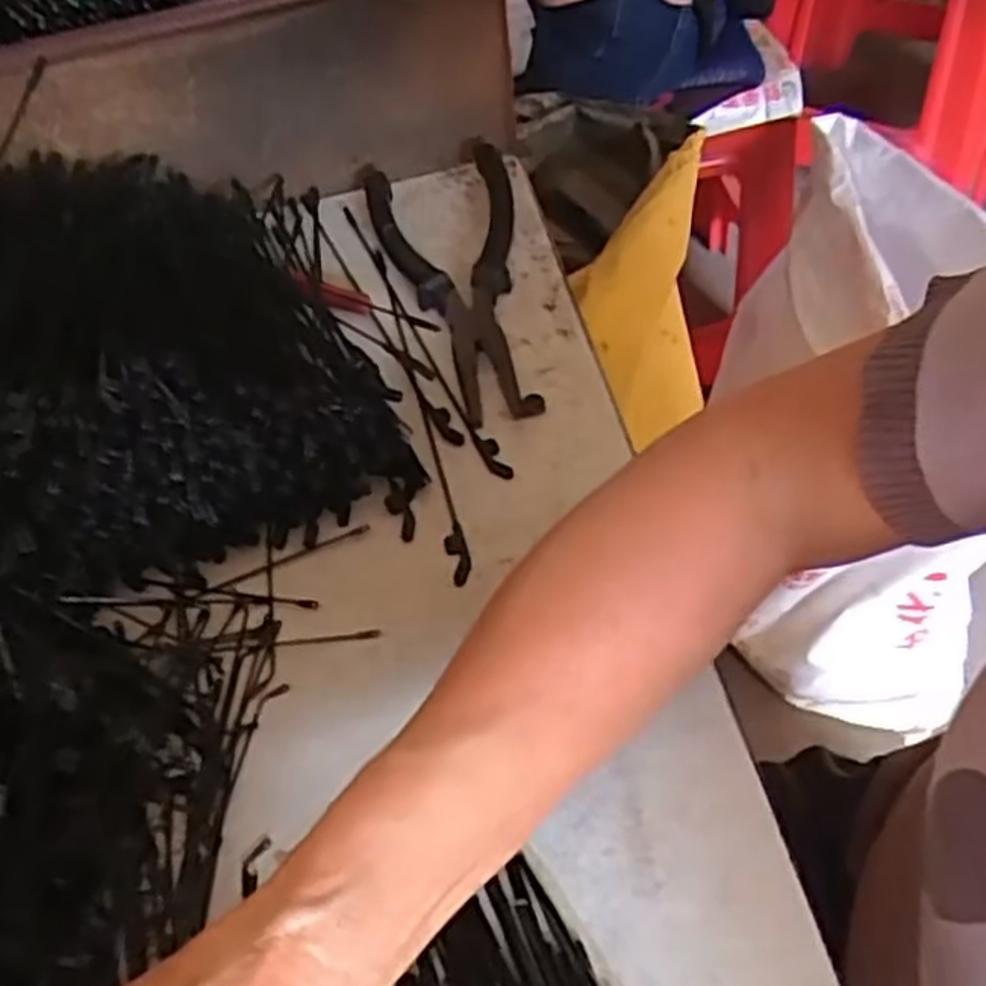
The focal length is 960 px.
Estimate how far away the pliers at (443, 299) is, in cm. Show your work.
Opposite edges: (473, 144), (532, 418)
True span parallel to the image plane ≈ 14.3 cm
Apparent span = √((532 − 473)² + (418 − 144)²) = 280 px
Distance = focal length × true span / apparent span = 960 × 14.3 / 280 = 49.0 cm
